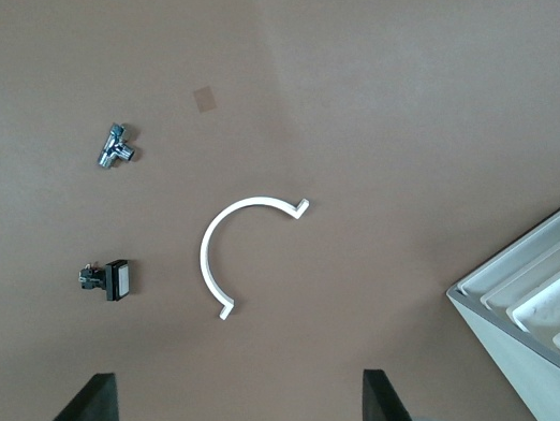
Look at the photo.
### Depth reading at point (536,289)?
[A] 218.5 cm [B] 100.0 cm [C] 45.7 cm [D] 477.4 cm
C

### Camera distance of point (281,15)?
[A] 54.9 cm [B] 237.6 cm [C] 26.4 cm [D] 114.2 cm
A

### What is the distance between the camera and point (486,331)?
[A] 74.8 cm [B] 25.5 cm [C] 36.5 cm [D] 52.3 cm
D

### Estimate how far from the lens point (53,63) is.
[A] 27.1 cm [B] 53.5 cm [C] 105.8 cm [D] 209.1 cm
B

### Is point (476,376) out past 200 cm from the camera?
[A] Yes [B] No
B

### How much distance lies between point (536,289) and point (476,376), point to point?
[A] 22.6 cm [B] 43.1 cm
A

### Say how far point (509,206) is from point (281,15).
[A] 19.4 cm [B] 41.0 cm
B

### what depth is point (509,206) at
[A] 59.4 cm [B] 40.9 cm
A

